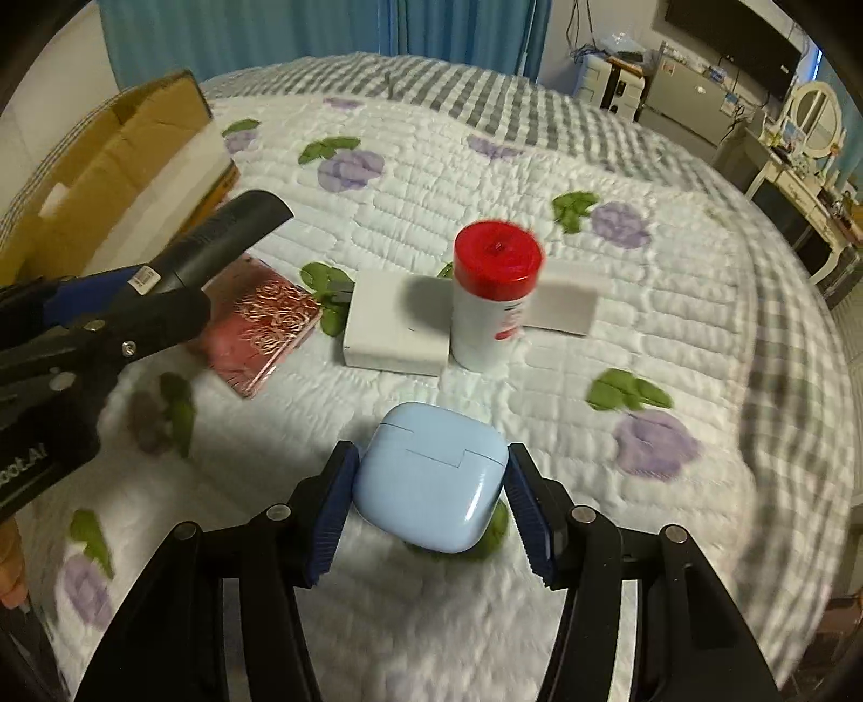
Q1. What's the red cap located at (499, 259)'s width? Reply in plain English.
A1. The width of the red cap located at (499, 259) is 3.3 cm.

